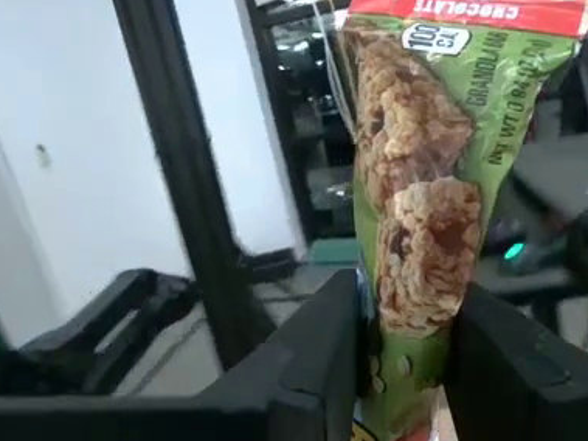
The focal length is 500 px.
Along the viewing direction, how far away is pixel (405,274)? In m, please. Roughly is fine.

0.08m

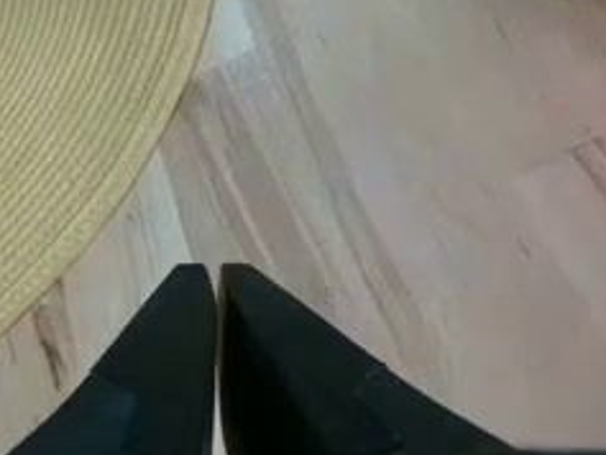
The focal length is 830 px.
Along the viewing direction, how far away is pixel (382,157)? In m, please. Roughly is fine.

0.25m

